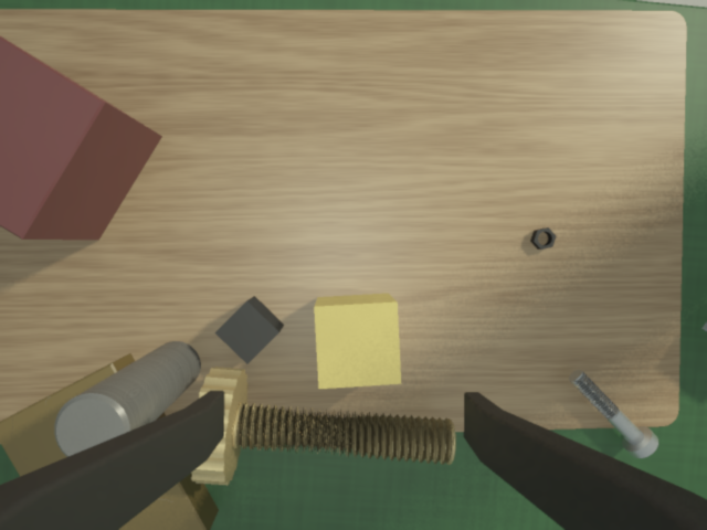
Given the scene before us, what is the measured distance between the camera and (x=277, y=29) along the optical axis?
0.743 feet

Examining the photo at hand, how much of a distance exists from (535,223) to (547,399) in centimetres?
8.7

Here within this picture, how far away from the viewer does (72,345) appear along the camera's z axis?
0.231 metres

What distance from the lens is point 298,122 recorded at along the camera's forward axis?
22.9 centimetres

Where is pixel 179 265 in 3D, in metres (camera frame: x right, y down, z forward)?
(-0.083, 0.000, 0.230)

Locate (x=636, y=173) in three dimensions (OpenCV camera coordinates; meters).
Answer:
(0.138, -0.044, 0.236)

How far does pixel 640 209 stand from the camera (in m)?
0.237

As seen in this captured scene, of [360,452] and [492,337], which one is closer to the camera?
[360,452]

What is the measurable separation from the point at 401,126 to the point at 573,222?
0.096 m

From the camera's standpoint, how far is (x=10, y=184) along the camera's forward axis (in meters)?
0.170

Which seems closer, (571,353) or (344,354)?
(344,354)

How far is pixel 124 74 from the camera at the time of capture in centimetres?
22.5

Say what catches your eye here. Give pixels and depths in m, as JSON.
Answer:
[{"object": "bolt", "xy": [315, 431], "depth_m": 0.205}, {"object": "nut", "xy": [549, 241], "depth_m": 0.233}, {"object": "block", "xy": [62, 152], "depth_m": 0.170}, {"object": "cube", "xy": [357, 340], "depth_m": 0.200}, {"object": "cylinder", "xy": [127, 398], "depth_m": 0.158}]

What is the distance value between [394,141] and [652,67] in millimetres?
130

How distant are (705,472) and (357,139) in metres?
0.242

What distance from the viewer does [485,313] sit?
0.776 feet

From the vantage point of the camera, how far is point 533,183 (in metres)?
0.234
